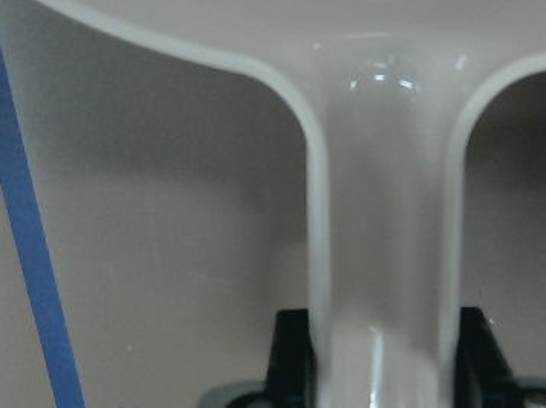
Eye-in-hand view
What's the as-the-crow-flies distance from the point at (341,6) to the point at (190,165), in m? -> Just about 0.066 m.
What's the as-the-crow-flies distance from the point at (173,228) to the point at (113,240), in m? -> Just about 0.019 m.
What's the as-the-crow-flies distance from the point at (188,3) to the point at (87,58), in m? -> Just about 0.051 m.
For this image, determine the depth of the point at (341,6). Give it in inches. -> Roughly 6.9 in.
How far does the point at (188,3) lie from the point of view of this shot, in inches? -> It's about 6.4 in away.
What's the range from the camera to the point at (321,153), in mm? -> Looks like 143 mm.
